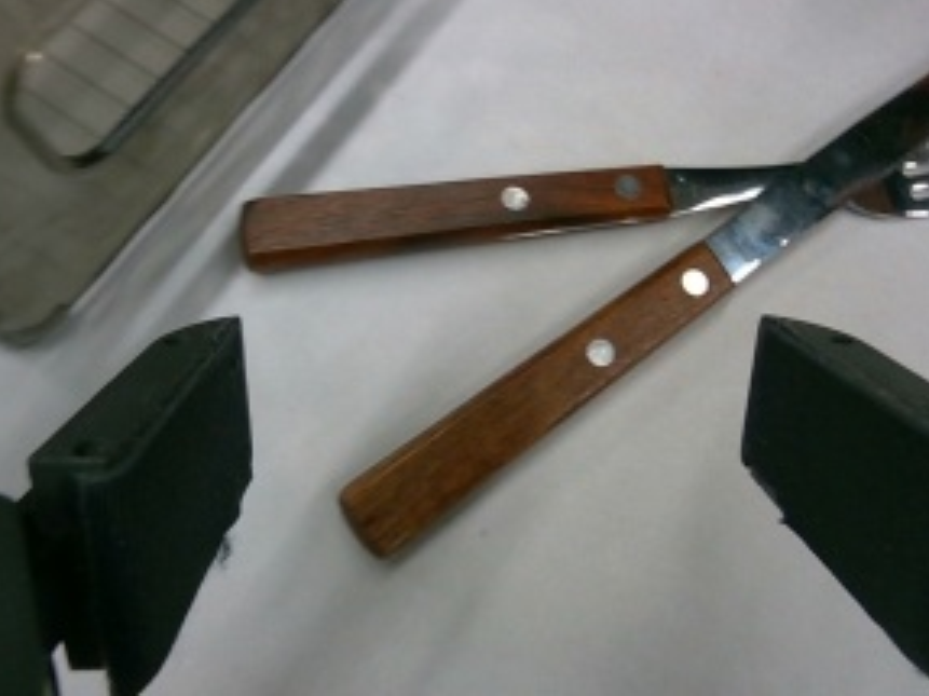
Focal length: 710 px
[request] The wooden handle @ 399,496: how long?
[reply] 9.7 cm.
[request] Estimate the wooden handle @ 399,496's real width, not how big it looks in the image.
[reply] 1.5 cm.
